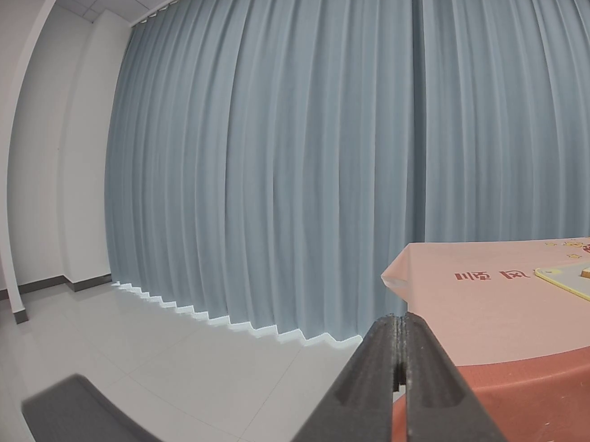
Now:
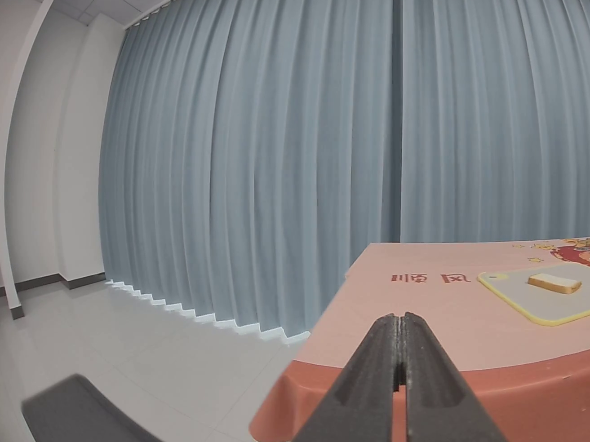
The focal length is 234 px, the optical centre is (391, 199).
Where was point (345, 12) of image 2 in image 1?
[364, 11]
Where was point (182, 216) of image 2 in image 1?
[195, 217]
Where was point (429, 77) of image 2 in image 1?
[451, 77]
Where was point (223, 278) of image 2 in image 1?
[239, 280]
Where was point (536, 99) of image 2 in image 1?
[553, 101]
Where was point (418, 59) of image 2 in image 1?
[439, 60]
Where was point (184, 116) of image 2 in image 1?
[196, 114]
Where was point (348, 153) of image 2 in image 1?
[372, 153]
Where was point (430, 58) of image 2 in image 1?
[451, 59]
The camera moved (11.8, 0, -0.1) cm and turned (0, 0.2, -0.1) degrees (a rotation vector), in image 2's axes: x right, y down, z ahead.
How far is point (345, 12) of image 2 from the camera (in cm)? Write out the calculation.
Match in image 1: (364, 11)
Lens distortion: too large to triangulate
Depth by eye ~ 121.1 cm
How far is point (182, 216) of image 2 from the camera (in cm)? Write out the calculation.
Match in image 1: (195, 217)
Lens distortion: too large to triangulate
Depth by eye ~ 124.4 cm
